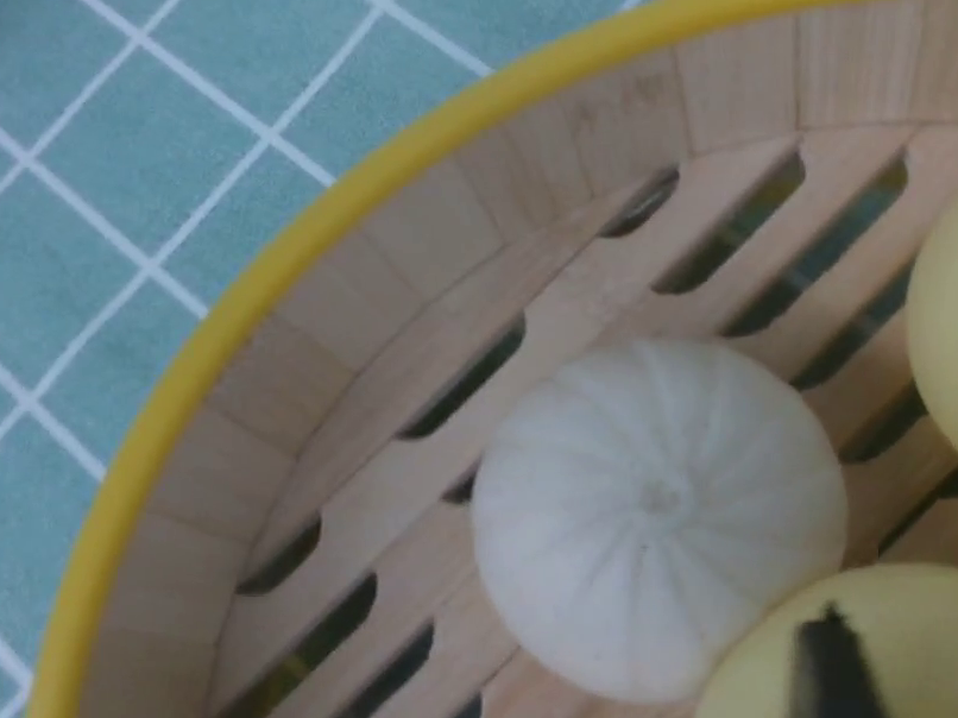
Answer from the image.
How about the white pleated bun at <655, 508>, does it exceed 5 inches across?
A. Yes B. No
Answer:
B
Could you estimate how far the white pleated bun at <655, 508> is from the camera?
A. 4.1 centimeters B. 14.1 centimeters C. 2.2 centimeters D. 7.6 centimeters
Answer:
B
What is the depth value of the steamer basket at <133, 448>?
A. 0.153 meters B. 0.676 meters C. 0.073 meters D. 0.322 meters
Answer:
A
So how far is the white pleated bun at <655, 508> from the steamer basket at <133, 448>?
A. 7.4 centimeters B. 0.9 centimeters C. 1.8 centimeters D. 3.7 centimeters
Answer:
A
